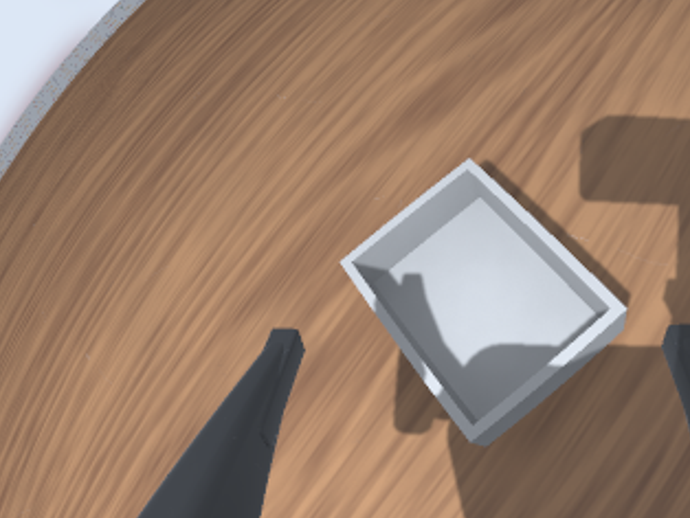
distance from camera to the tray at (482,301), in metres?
0.205 metres.
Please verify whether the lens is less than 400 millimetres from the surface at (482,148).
Yep.
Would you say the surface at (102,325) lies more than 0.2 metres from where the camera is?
Yep.
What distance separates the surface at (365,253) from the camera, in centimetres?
21.6 centimetres.
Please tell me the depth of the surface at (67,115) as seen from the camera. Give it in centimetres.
55.2 centimetres.
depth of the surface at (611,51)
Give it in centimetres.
23.3 centimetres.
